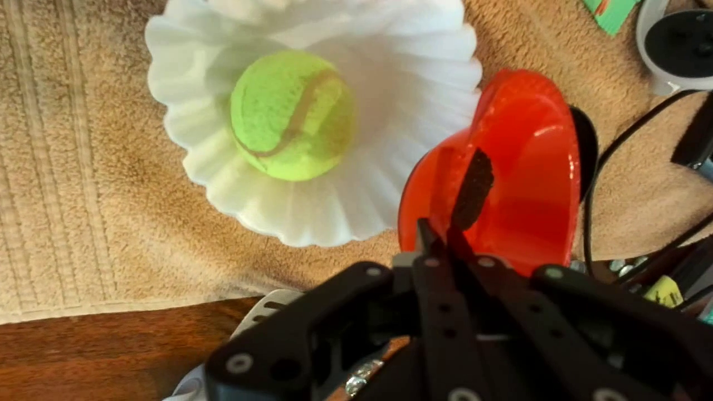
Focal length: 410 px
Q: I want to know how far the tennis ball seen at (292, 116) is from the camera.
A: about 18.6 cm
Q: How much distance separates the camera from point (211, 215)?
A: about 25.0 cm
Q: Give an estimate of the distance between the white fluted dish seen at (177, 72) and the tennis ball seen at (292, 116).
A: about 5.5 cm
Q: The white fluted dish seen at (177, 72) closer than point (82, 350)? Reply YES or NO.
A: YES
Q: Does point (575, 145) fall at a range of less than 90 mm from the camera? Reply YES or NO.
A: NO
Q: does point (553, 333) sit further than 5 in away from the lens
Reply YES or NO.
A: NO
